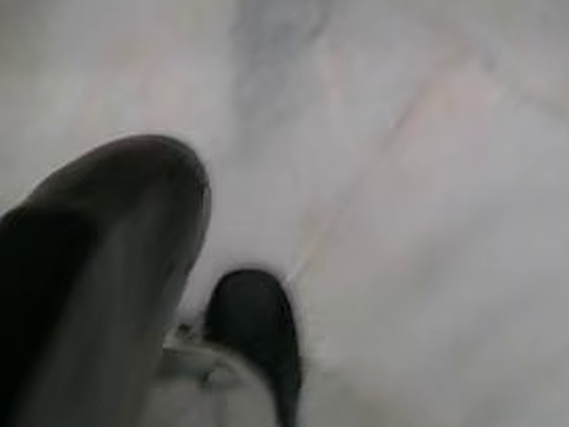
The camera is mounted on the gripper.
Input: What's the distance from my viewpoint to the surface at x=448, y=269?
A. 91.1 centimeters
B. 128.1 centimeters
C. 64.7 centimeters
D. 180.3 centimeters
Output: C
Input: distance camera the surface at x=488, y=19
A. 64.5 centimeters
B. 132.4 centimeters
C. 271.7 centimeters
Output: A
Input: What's the camera depth reading for the surface at x=381, y=338?
A. 65.1 centimeters
B. 45.5 centimeters
Output: A
Input: If I'm looking through this camera, how far away is the surface at x=409, y=352?
A. 39.4 centimeters
B. 65.0 centimeters
Output: B
Input: How far back from the lens is the surface at x=242, y=275?
A. 29.1 centimeters
B. 65.6 centimeters
C. 43.7 centimeters
Output: B
Input: I want to know how far the surface at x=519, y=405 is from the camera.
A. 113.6 centimeters
B. 37.3 centimeters
C. 21.4 centimeters
D. 65.1 centimeters
Output: D
